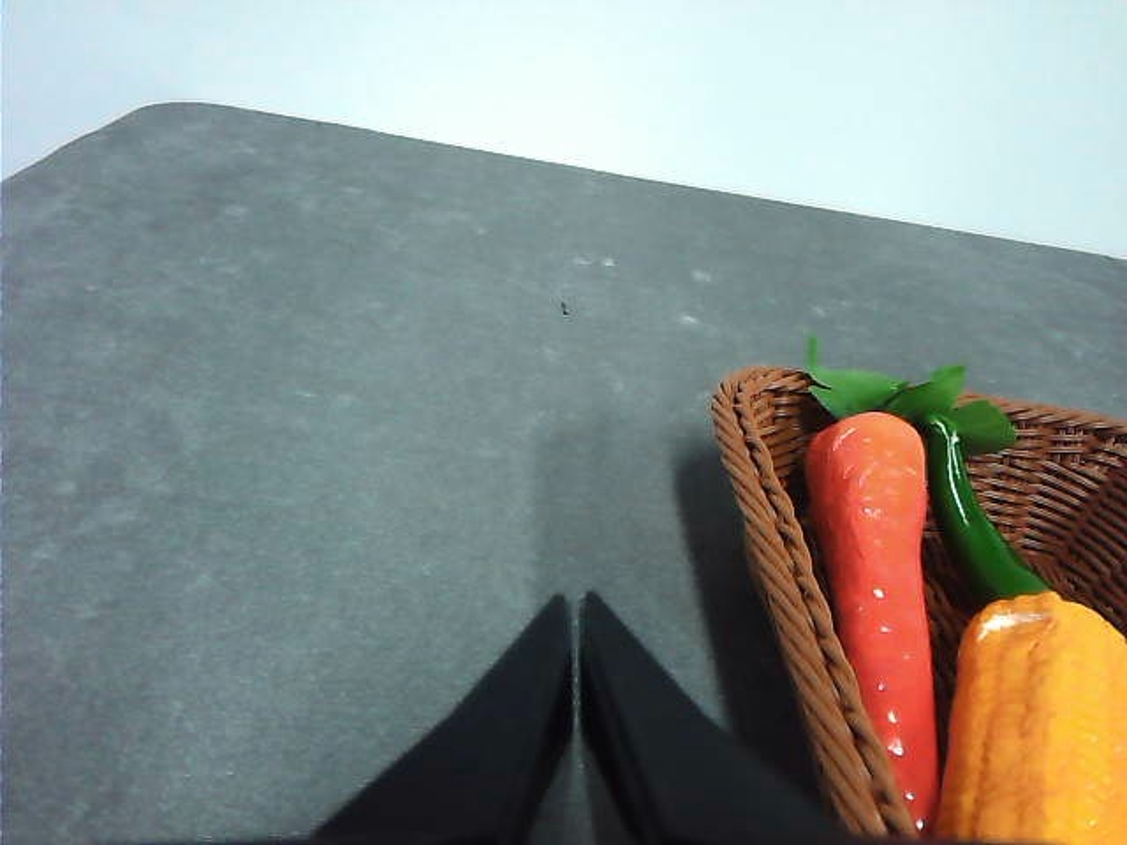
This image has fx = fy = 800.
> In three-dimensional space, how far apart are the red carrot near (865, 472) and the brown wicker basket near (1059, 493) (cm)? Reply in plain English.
The 3D distance between the red carrot near (865, 472) and the brown wicker basket near (1059, 493) comes to 12.2 cm.
